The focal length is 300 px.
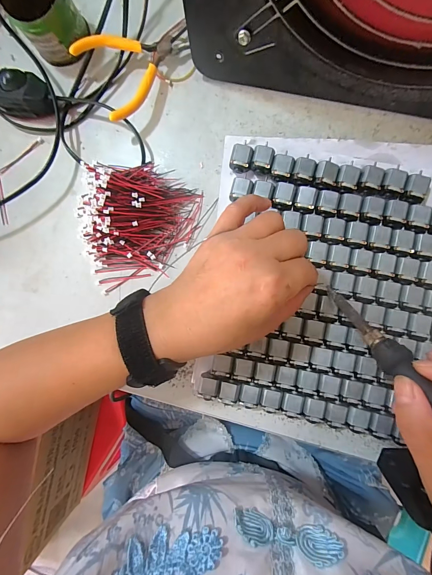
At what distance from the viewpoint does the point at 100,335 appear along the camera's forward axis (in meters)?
0.199

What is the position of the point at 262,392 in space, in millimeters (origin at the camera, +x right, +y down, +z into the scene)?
(43, 98, 275)

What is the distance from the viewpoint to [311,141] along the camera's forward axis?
278 mm

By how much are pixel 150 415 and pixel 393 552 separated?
322mm

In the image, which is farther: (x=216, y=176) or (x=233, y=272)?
(x=216, y=176)

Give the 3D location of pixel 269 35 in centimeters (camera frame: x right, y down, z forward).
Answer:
(4.2, -19.8, 23.2)

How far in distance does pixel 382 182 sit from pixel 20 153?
362 millimetres

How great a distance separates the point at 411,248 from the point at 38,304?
364 millimetres

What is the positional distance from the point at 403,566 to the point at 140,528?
0.161 meters

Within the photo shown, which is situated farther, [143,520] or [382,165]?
[382,165]

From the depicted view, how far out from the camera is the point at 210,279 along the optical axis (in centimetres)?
19.4

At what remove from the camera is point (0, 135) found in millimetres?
315

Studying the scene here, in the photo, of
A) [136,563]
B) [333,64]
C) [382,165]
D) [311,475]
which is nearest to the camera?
[136,563]

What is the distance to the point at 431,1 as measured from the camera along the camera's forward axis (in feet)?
0.602

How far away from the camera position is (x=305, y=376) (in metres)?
0.268

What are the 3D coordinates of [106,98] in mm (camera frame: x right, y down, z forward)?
(-109, -189, 296)

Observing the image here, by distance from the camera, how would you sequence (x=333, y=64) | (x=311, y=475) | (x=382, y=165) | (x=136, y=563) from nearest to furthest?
(x=136, y=563) → (x=333, y=64) → (x=382, y=165) → (x=311, y=475)

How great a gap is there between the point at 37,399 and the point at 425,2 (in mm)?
359

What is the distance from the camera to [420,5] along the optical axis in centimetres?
18.6

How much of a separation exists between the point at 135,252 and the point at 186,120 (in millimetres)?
141

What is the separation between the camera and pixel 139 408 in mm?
445

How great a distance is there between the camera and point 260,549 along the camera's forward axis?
0.181 m

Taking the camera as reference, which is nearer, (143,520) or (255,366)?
(143,520)
